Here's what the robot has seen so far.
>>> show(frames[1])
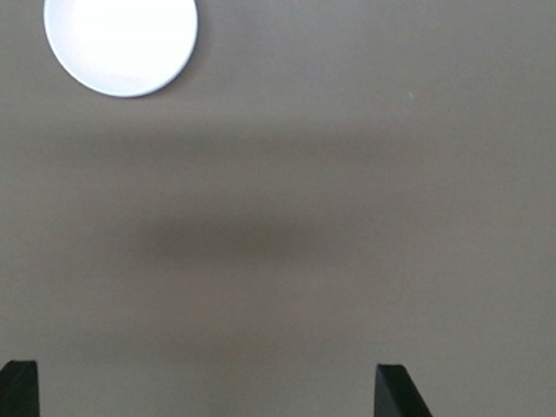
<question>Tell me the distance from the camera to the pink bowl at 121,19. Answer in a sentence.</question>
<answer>The range from the camera to the pink bowl at 121,19 is 46.8 cm.</answer>
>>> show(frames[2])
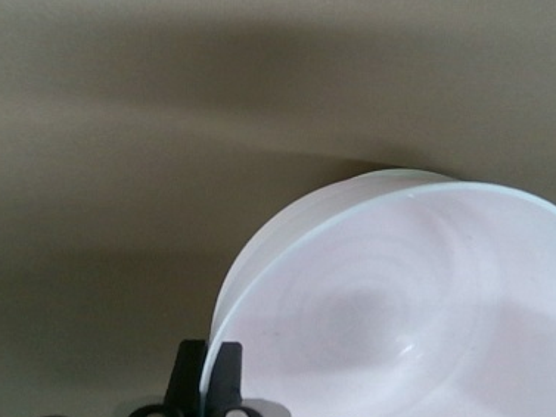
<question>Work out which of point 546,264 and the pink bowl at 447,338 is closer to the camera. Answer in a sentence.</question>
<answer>Comparing point 546,264 and the pink bowl at 447,338, the smaller distance from the camera belongs to point 546,264.</answer>
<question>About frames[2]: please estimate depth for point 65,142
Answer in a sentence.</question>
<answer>From where the picture was taken, point 65,142 is about 20.7 cm away.</answer>
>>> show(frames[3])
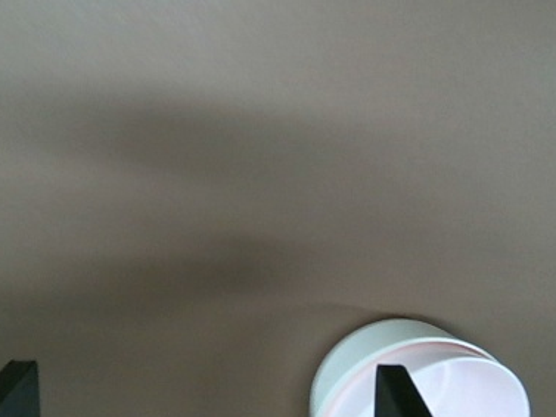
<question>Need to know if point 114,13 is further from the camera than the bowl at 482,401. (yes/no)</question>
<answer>No.</answer>
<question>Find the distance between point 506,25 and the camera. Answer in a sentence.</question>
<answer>The range from the camera to point 506,25 is 30.8 cm.</answer>
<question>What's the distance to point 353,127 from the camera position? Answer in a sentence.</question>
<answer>Point 353,127 has a depth from the camera of 31.0 cm.</answer>
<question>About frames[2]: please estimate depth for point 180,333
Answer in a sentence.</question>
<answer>Point 180,333 appears at a camera distance of 24.7 cm.</answer>
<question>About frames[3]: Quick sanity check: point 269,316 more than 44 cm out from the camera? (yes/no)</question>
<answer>No.</answer>
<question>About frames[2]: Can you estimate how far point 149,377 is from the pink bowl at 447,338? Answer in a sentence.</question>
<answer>A string stretched from the pink bowl at 447,338 to point 149,377 would measure 12.8 cm.</answer>
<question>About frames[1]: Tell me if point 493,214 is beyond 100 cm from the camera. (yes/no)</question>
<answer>No.</answer>
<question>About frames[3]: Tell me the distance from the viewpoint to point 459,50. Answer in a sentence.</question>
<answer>The camera depth at point 459,50 is 30.7 cm.</answer>
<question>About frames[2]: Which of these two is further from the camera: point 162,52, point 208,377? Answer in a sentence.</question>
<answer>Of point 162,52 and point 208,377, the camera is farther from point 162,52.</answer>
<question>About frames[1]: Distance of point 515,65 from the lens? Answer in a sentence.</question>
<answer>From where the picture was taken, point 515,65 is about 50.5 cm away.</answer>
